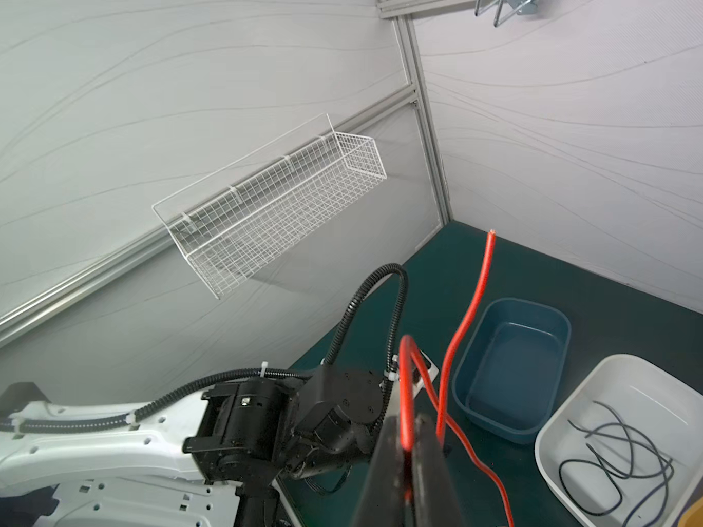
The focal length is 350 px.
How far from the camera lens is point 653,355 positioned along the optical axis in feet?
1.809

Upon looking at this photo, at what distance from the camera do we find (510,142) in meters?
0.715

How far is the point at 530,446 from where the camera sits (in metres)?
0.544

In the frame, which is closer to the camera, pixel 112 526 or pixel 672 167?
pixel 112 526

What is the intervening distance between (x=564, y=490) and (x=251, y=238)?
0.671 m

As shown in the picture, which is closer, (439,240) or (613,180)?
(613,180)

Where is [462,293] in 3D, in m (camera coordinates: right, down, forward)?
(0.280, 0.068, 0.822)

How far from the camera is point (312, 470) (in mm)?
384

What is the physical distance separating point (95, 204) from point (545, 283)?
862 mm

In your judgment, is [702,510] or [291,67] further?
[291,67]

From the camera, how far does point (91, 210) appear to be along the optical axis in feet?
1.958

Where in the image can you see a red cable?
(473,304)

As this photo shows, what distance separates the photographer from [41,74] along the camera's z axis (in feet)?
1.696

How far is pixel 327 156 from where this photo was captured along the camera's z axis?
76.7cm

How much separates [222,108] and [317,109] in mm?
186

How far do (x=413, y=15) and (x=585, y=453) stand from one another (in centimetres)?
86.3

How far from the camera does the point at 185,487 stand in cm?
49.6

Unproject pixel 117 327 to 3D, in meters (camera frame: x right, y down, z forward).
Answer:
(-0.386, 0.097, 0.671)
